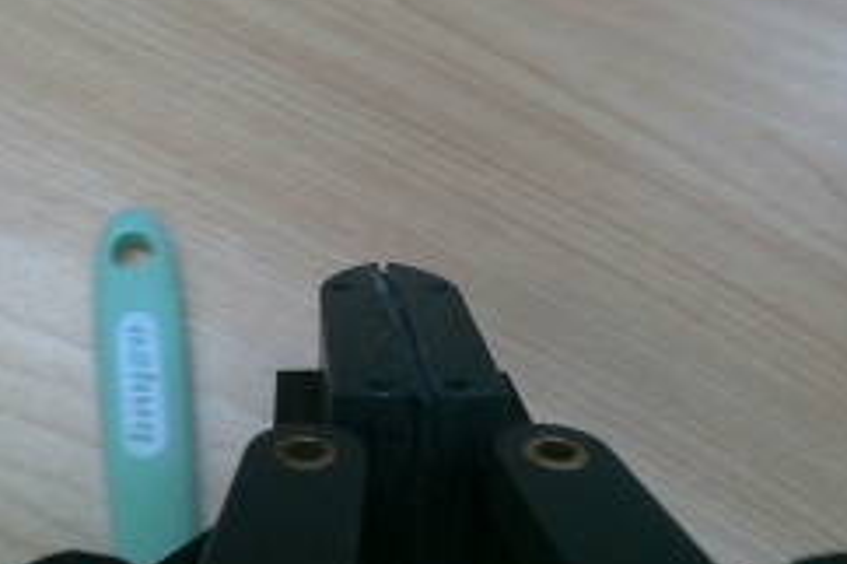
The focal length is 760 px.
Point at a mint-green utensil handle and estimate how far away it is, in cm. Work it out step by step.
Pixel: (141, 306)
Endpoints: (98, 392), (188, 384)
Apparent size = sqrt((188 - 98)^2 + (392 - 384)^2) = 90 px
Real size ≈ 1.5 cm
Distance = focal length * real size / apparent size = 760 * 1.5 / 90 = 12.7 cm
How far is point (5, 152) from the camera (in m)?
0.15
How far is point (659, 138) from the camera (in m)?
0.16
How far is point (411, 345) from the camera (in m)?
0.09
